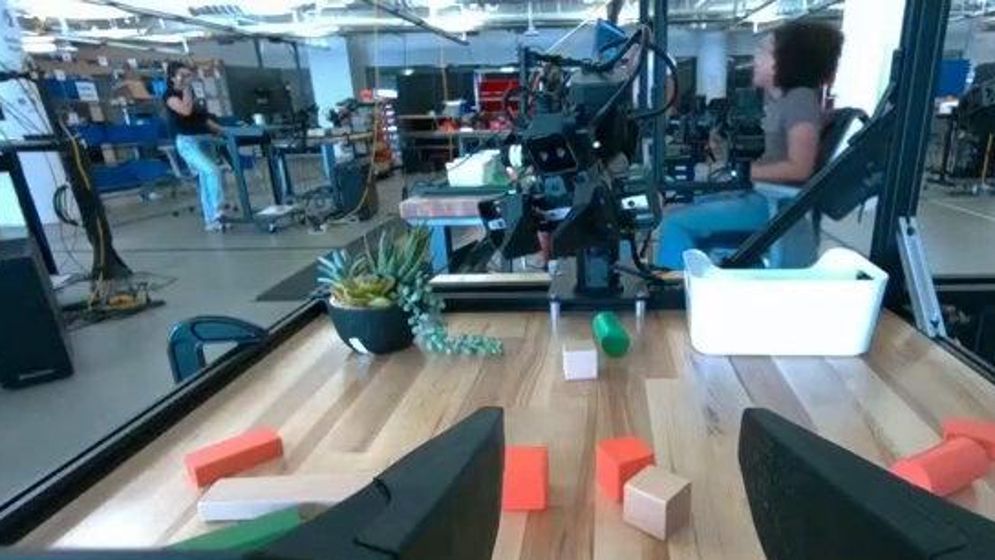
**gripper aperture needed for the tan cube at pixel [655, 487]? I need it in millimeters.**
around 42 mm

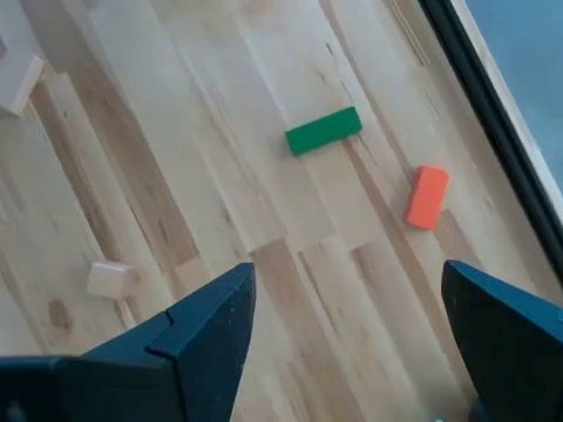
**gripper aperture needed for the red-orange block? I need it in millimeters.**
around 31 mm

